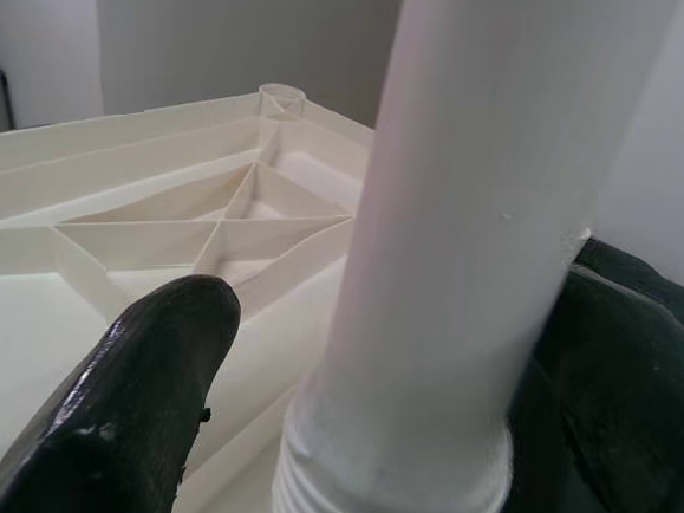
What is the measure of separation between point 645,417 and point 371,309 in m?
0.040

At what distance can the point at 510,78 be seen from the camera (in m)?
0.057

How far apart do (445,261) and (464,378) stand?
1.9cm

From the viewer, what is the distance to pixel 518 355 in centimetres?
7.6

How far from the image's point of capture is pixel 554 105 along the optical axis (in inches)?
2.30

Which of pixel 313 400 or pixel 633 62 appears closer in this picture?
pixel 633 62

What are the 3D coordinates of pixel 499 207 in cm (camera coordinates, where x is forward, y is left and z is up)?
(6.4, -2.1, 0.7)

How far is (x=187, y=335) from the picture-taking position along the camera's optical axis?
77mm

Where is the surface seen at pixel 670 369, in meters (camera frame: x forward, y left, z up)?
(0.066, -0.045, -0.015)

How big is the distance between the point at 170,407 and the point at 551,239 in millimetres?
60

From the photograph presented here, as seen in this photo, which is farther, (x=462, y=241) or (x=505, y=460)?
(x=505, y=460)

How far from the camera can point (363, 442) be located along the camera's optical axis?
0.267ft

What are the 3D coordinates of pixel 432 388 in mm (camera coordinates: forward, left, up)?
(76, -14, -21)

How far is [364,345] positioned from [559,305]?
0.108 ft

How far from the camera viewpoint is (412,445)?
80 millimetres

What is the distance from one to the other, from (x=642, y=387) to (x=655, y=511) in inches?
0.61

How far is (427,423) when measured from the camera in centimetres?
7.9

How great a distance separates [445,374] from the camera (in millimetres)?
74

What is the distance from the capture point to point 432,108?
0.202ft

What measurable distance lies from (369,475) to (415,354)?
0.024 meters

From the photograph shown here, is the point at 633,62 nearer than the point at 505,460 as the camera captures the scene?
Yes
